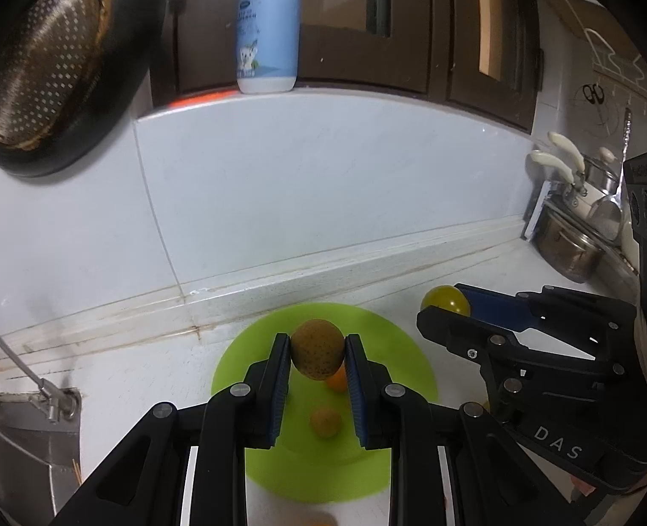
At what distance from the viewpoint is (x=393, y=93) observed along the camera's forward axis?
0.942 ft

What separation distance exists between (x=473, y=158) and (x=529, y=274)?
27.0 centimetres

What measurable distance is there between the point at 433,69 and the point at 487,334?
0.385 meters

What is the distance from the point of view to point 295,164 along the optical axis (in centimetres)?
24.2

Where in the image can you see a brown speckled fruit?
(317,350)

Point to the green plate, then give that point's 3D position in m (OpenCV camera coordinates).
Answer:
[405, 361], at (0.087, 0.102, 0.251)

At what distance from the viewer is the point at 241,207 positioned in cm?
24.6

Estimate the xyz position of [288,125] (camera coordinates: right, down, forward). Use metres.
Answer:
(-0.032, -0.127, 0.215)

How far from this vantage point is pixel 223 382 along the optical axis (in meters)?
0.220

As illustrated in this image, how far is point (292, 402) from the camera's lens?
0.222 m

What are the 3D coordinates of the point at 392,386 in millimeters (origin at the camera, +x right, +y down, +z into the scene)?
(23, 40, 77)

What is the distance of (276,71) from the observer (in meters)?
0.186

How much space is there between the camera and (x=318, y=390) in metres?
0.235

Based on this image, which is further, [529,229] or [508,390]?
[529,229]

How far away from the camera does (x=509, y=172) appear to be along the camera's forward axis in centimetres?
38.3

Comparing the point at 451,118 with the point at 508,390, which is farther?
the point at 451,118

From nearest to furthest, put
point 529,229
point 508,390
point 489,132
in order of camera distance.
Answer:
point 508,390, point 489,132, point 529,229

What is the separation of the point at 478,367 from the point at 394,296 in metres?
0.152

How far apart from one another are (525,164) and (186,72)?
0.590 metres
